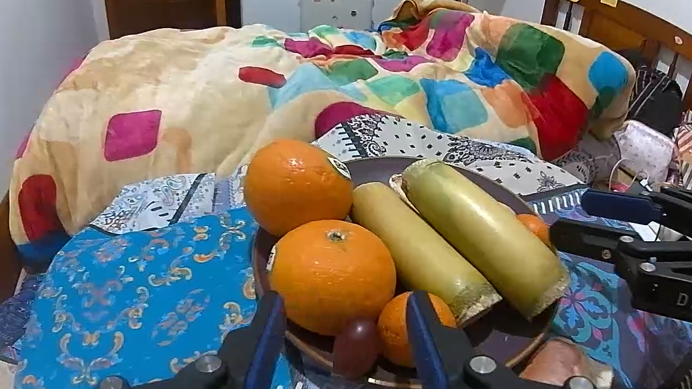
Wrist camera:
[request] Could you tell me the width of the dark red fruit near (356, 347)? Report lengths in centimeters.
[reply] 2.0 centimeters.
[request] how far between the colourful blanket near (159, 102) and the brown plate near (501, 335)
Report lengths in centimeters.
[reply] 51.6 centimeters.
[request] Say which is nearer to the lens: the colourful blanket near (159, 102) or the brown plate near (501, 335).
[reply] The brown plate.
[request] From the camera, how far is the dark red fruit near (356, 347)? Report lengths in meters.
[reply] 0.133 meters.
